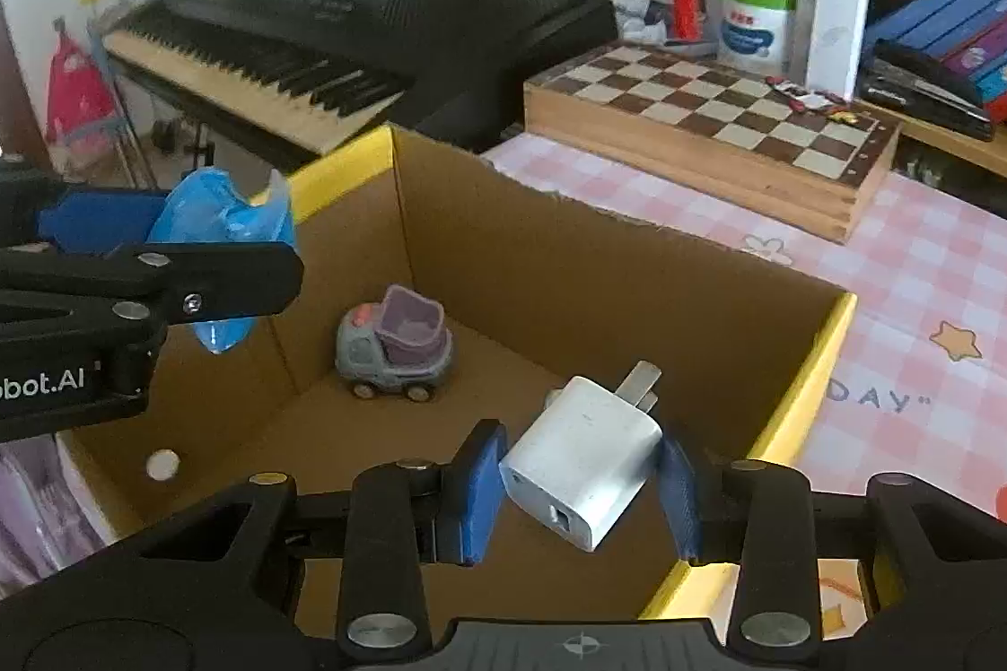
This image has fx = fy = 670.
Q: To turn away from the chessboard at pixel (709,126), should the wrist camera pan right or left?
A: left
Q: Would a person facing the camera need to reach to their left to get the pink checked cloth at pixel (998,366)?
A: yes
